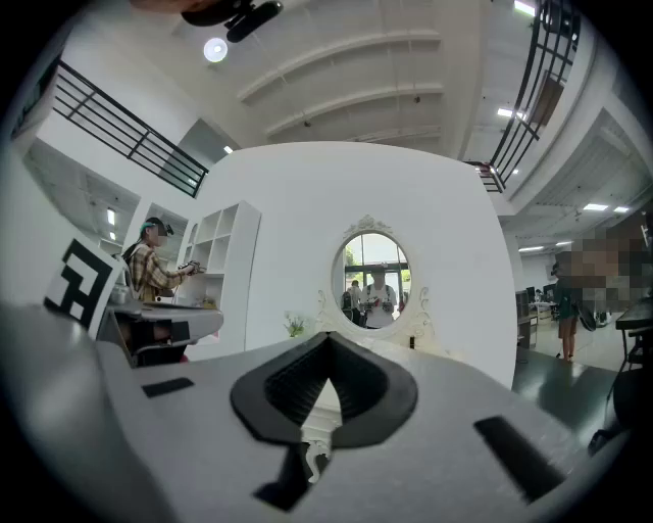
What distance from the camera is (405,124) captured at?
3271mm

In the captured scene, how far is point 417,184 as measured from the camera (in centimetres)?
89.3

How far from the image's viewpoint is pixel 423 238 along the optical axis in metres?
0.785

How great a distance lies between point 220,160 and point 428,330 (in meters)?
3.963

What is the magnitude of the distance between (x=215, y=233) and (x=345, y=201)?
1.121 meters

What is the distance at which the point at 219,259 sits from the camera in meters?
1.129

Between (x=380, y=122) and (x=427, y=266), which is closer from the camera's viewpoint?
(x=427, y=266)

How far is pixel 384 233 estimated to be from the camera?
869 mm

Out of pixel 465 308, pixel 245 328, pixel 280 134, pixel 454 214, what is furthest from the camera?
pixel 280 134

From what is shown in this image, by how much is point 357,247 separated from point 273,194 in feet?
3.253

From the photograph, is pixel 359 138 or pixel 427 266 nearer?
pixel 427 266

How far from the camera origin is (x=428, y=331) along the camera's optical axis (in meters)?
0.641

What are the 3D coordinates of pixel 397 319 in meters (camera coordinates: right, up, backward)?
(0.354, -0.320, -0.739)

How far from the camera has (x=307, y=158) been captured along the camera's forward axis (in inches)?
53.53

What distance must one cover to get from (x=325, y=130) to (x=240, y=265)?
4541 mm

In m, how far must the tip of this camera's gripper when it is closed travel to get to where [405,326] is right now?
0.763

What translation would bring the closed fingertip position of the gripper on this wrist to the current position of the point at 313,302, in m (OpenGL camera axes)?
(-0.092, -0.219, -0.806)

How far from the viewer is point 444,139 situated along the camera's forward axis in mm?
3165

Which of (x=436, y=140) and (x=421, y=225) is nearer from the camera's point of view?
(x=421, y=225)

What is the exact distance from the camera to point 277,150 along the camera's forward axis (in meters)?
1.639

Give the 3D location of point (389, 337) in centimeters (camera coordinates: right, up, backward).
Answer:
(30.3, -40.6, -70.7)

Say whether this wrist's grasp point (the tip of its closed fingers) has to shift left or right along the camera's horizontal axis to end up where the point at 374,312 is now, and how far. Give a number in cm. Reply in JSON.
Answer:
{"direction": "right", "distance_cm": 25.4}

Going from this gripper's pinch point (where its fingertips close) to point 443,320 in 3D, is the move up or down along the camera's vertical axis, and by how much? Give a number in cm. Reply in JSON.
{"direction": "down", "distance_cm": 25.7}

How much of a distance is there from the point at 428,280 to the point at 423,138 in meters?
5.127

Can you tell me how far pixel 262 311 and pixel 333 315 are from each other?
57.4 cm

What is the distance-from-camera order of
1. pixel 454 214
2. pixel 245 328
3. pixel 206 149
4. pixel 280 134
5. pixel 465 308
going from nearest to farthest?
1. pixel 465 308
2. pixel 454 214
3. pixel 245 328
4. pixel 206 149
5. pixel 280 134

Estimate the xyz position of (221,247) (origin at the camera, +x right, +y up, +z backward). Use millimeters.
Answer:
(-920, 90, -1152)
